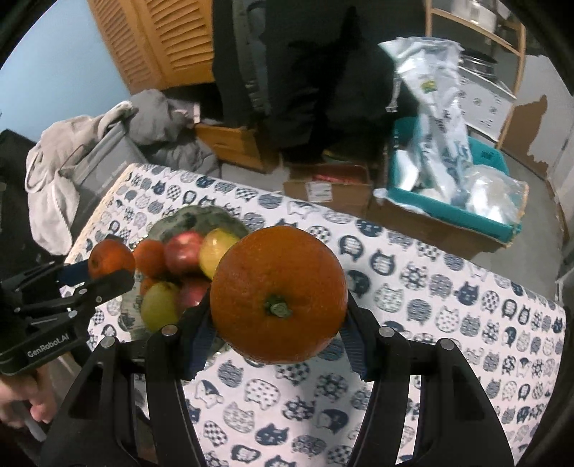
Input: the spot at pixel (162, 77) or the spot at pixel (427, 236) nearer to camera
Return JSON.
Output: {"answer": "spot at pixel (427, 236)"}
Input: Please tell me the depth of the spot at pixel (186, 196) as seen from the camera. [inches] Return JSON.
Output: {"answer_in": 16.1}
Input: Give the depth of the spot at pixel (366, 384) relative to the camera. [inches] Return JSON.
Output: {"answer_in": 8.3}
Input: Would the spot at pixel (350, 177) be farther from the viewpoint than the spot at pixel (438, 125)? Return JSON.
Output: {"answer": true}
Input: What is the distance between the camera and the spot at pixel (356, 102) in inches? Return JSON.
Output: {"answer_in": 17.0}
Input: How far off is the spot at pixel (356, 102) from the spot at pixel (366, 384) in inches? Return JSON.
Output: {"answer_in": 21.4}
